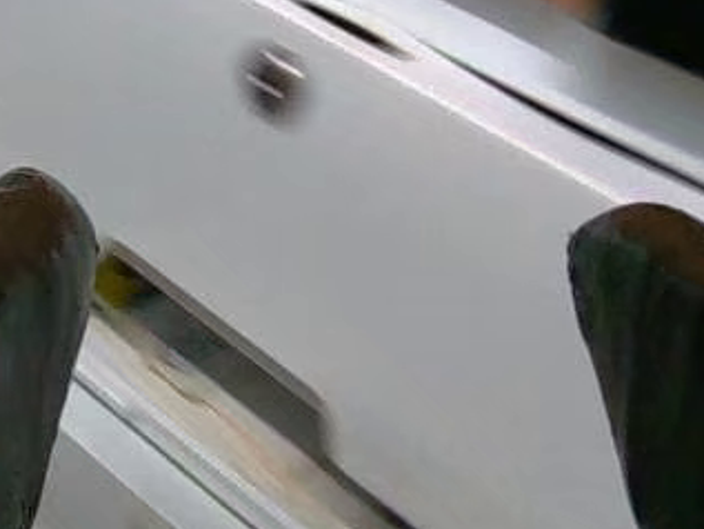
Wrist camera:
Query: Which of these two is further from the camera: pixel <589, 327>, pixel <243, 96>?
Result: pixel <243, 96>
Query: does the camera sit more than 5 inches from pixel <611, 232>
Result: no
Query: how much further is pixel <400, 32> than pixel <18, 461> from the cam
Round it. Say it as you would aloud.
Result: six inches
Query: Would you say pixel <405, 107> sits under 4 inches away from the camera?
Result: no
